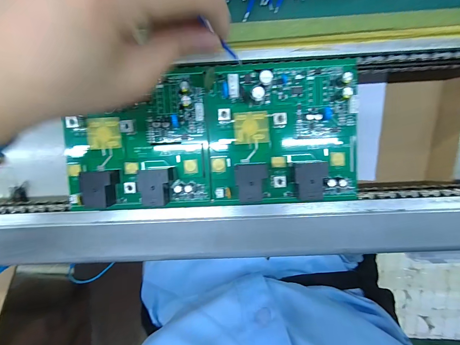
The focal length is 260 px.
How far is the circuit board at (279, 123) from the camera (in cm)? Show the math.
Edges: (206, 129), (356, 129)
True size ≈ 12.8 cm
Size in pixels = 356 − 206 = 150 px
Depth = focal length × true size ÷ size in pixels = 260 × 12.8 ÷ 150 = 22.2 cm
